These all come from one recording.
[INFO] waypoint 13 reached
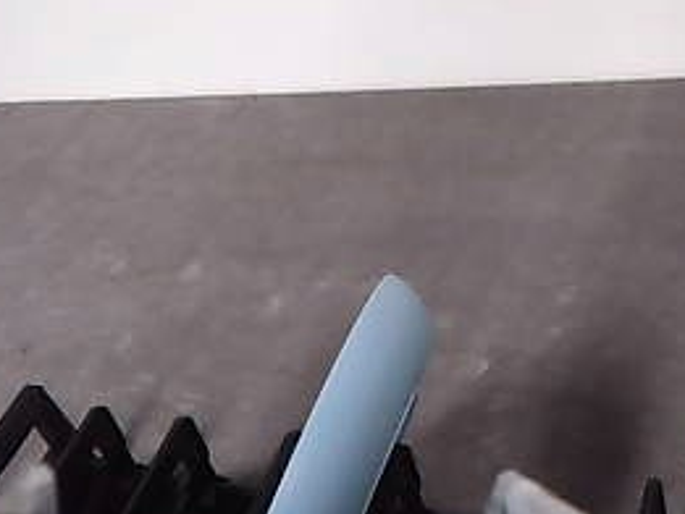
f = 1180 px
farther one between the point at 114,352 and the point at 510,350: The point at 114,352
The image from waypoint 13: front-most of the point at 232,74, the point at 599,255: The point at 599,255
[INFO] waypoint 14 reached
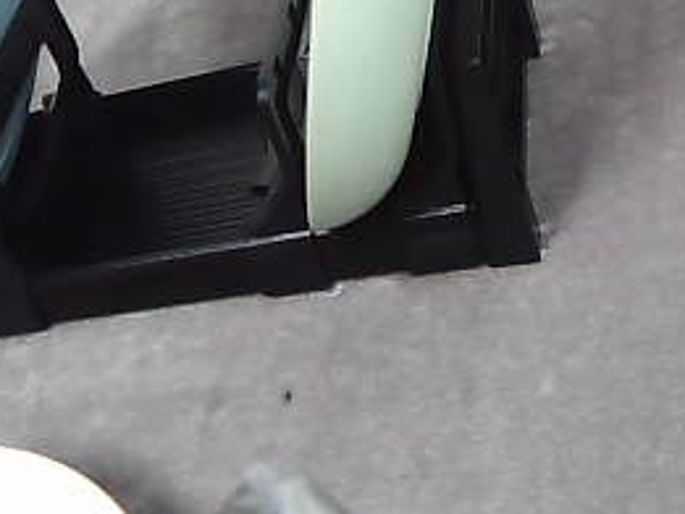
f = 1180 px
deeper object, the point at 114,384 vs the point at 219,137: The point at 219,137
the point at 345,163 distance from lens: 312mm
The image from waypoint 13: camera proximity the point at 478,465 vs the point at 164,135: The point at 478,465
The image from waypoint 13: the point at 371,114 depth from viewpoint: 873mm
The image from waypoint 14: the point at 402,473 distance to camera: 330mm
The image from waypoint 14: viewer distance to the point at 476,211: 363mm
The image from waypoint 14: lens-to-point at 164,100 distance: 478mm
